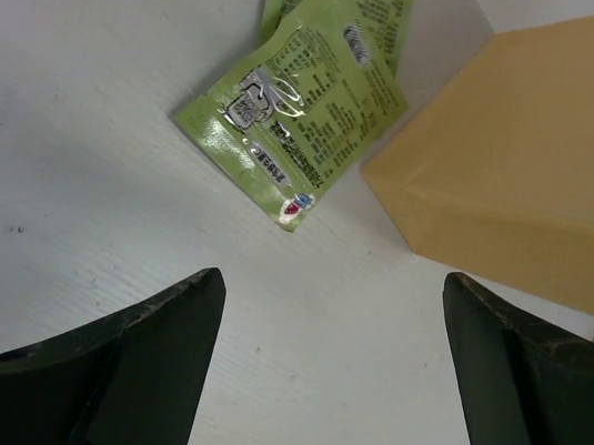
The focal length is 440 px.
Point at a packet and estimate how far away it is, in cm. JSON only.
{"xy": [284, 122], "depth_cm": 22.4}
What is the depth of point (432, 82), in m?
0.286
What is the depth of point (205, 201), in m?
0.219
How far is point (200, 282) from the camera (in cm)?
12.8
